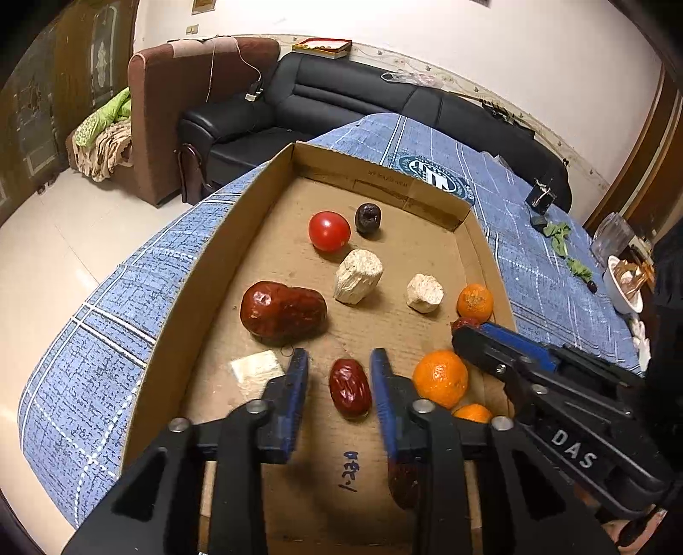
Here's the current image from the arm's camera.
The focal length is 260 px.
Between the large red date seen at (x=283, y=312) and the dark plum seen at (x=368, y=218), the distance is twelve centimetres.
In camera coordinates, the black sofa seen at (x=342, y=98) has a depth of one hundred thirteen centimetres.
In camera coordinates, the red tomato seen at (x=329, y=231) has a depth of eighteen centimetres.
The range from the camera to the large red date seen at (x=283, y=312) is thirteen centimetres.
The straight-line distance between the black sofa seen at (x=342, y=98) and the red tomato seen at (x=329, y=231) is one hundred thirty-six centimetres.
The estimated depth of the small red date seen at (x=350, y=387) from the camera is twelve centimetres.
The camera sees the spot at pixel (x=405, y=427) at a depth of seven centimetres.
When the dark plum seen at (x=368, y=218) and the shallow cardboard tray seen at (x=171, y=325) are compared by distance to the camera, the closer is the shallow cardboard tray.
